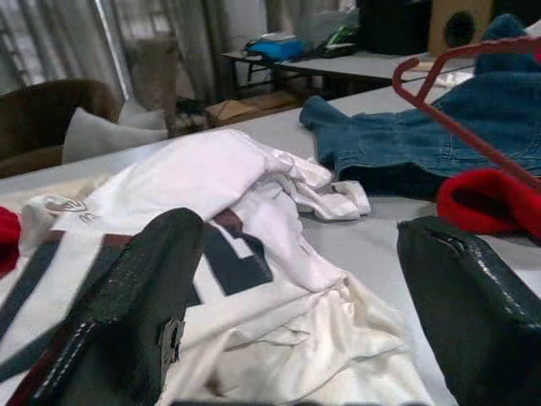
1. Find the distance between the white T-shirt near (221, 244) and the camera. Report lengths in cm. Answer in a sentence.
Measured from the camera, the white T-shirt near (221, 244) is 22.8 centimeters away.
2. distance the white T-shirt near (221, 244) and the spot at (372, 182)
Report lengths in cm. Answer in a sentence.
The white T-shirt near (221, 244) and the spot at (372, 182) are 23.8 centimeters apart.
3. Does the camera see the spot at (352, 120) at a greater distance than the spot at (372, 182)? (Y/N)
Y
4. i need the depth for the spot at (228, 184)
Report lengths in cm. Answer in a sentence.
From where the picture was taken, the spot at (228, 184) is about 28.9 centimeters away.
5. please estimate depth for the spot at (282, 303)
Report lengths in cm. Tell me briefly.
The scene depth at the spot at (282, 303) is 22.4 centimeters.
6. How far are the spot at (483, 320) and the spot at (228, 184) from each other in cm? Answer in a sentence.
The distance from the spot at (483, 320) to the spot at (228, 184) is 24.0 centimeters.
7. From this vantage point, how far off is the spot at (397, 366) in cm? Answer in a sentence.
The distance from the camera to the spot at (397, 366) is 21.1 centimeters.
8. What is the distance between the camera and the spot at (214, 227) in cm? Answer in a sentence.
Seen from the camera, the spot at (214, 227) lies at a depth of 24.1 centimeters.
